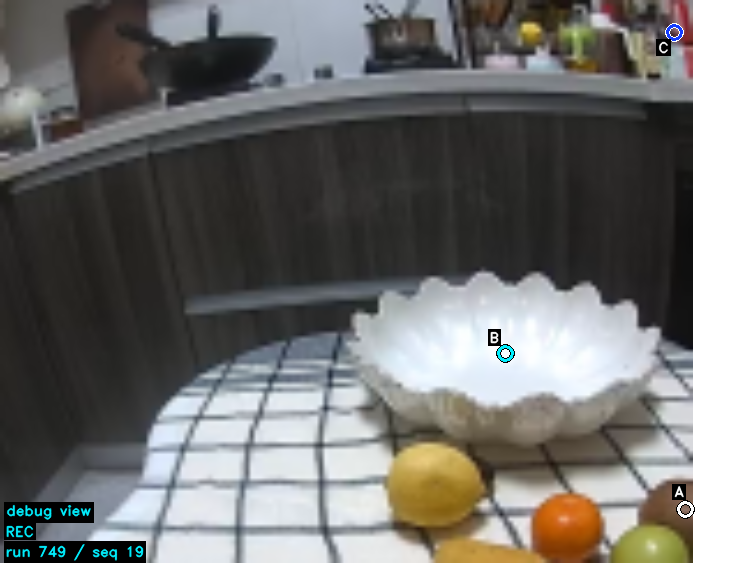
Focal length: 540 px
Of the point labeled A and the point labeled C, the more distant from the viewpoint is the point labeled C.
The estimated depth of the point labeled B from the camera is 55.2 cm.
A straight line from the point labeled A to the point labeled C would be 102.4 cm long.
